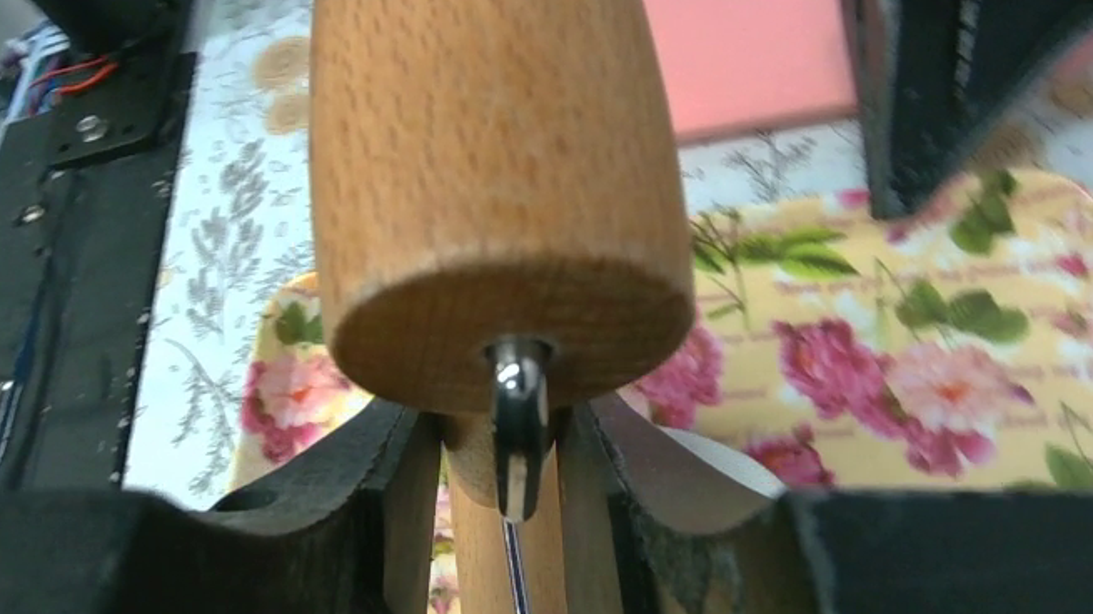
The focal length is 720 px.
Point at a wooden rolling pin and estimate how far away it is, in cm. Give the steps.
Pixel: (498, 181)
Edges: (319, 276), (687, 248)
Size in pixels = √((687 - 319)² + (276 - 248)²) = 369 px
Real size ≈ 3.9 cm
Depth = focal length · real size / size in pixels = 720 · 3.9 / 369 = 7.6 cm
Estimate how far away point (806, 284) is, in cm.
24.8
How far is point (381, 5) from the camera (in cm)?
7.9
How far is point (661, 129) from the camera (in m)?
0.081
